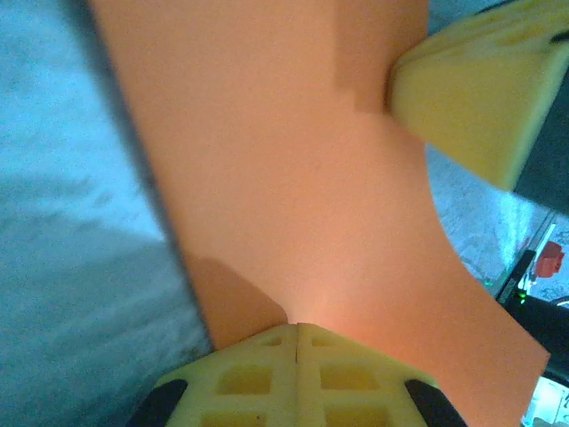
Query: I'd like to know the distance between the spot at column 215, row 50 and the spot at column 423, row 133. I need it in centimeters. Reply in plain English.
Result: The estimated distance from the spot at column 423, row 133 to the spot at column 215, row 50 is 6.3cm.
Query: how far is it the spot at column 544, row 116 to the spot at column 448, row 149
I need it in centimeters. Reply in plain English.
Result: The straight-line distance between the spot at column 544, row 116 and the spot at column 448, row 149 is 2.3cm.
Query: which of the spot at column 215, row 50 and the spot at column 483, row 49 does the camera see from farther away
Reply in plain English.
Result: Comparing the spot at column 215, row 50 with the spot at column 483, row 49, the object at greater depth is the spot at column 483, row 49.
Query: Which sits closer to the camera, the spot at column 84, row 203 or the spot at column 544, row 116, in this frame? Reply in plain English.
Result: In the comparison between the spot at column 84, row 203 and the spot at column 544, row 116, the closer to the camera is the spot at column 84, row 203.
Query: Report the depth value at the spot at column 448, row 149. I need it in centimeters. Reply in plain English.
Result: The scene depth at the spot at column 448, row 149 is 9.3cm.
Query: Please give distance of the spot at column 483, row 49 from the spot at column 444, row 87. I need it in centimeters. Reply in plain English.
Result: The spot at column 444, row 87 lies at a distance from the spot at column 483, row 49 of about 1.1cm.
